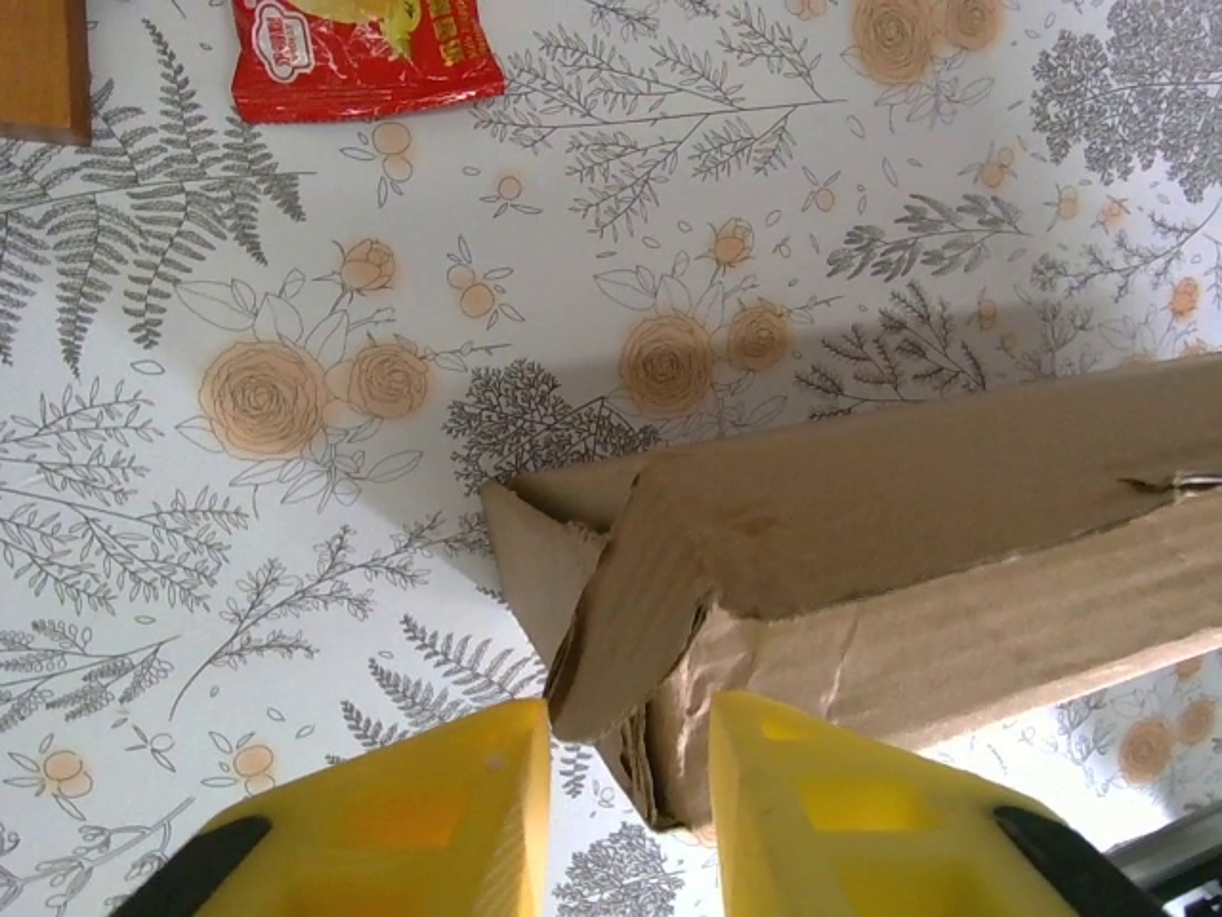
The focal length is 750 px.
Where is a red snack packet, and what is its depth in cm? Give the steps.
Pixel: (319, 58)
Endpoints: (239, 61), (495, 61)
Size in the image = 495 - 239 = 256 px
True size ≈ 8.0 cm
Distance = focal length * true size / size in the image = 750 * 8.0 / 256 = 23.4 cm
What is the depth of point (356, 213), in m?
0.254
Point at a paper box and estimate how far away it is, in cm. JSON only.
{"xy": [919, 574], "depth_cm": 13.0}
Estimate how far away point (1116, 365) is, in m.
0.373
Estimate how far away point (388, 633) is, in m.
0.274
